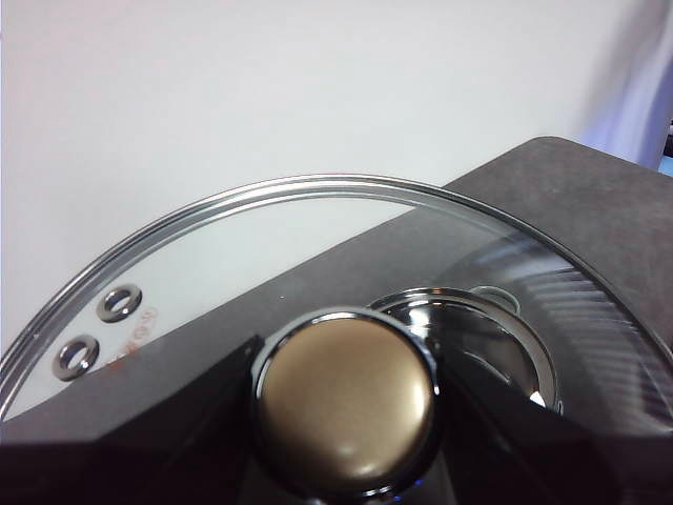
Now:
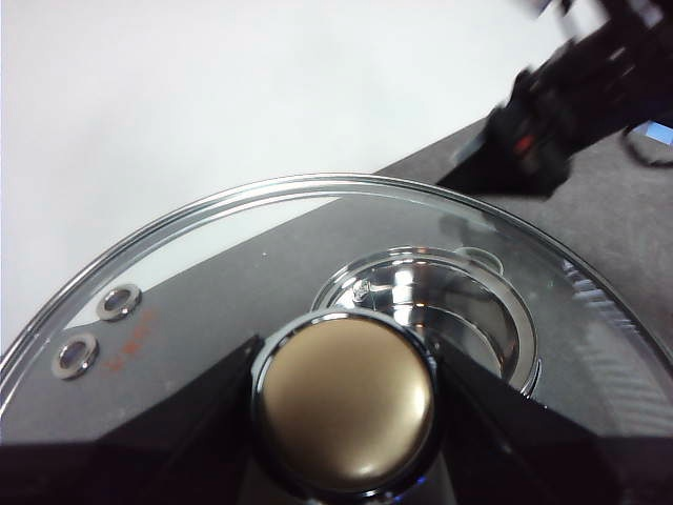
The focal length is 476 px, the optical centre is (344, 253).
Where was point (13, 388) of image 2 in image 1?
moved
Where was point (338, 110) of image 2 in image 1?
[353, 153]
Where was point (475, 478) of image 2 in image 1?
on the gripper
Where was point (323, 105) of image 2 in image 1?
[339, 148]
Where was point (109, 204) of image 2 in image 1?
hidden
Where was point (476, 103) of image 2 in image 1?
[487, 142]
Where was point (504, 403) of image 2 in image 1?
on the gripper
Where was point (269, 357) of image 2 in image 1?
moved
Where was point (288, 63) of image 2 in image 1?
[306, 110]
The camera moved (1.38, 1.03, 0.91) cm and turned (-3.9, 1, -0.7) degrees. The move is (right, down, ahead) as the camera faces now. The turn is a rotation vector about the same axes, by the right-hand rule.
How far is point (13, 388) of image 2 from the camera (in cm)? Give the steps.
Match in image 1: it moved, so can't triangulate
Depth by eye ~ 16.3 cm
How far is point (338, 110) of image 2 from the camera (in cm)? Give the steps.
Match in image 1: (353, 153)
Lens distortion: small
Corrected for the turn = (353, 153) rotated by (3.9, -1, 0.7) degrees = (346, 119)
Disparity in y = 119 - 110 = 9 px, too small to triangulate
Depth by eye ~ 80.5 cm
